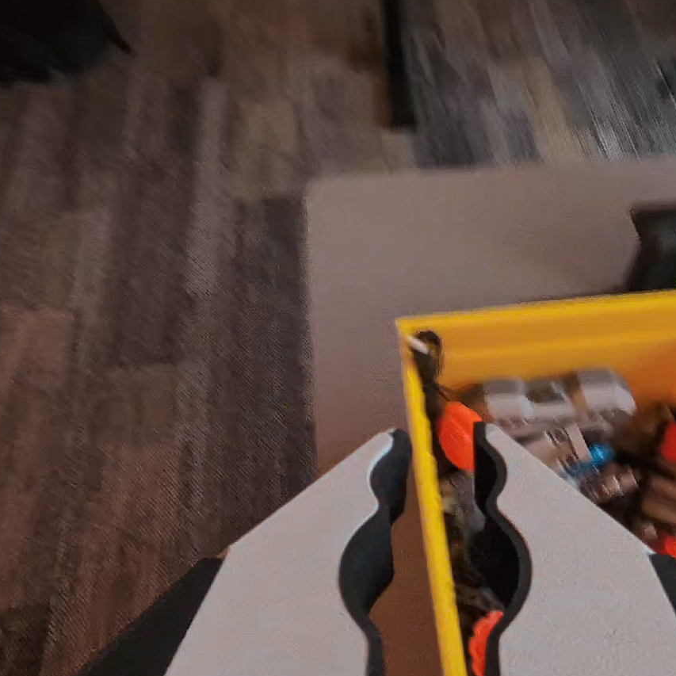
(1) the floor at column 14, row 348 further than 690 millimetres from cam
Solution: yes
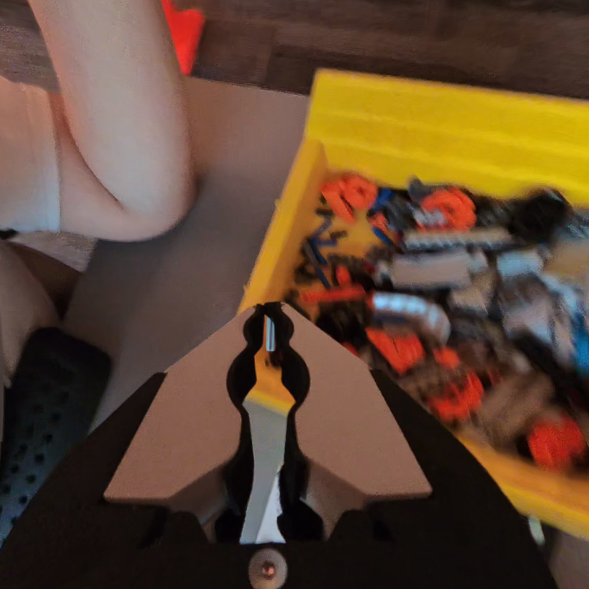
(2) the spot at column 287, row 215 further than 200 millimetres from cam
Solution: yes
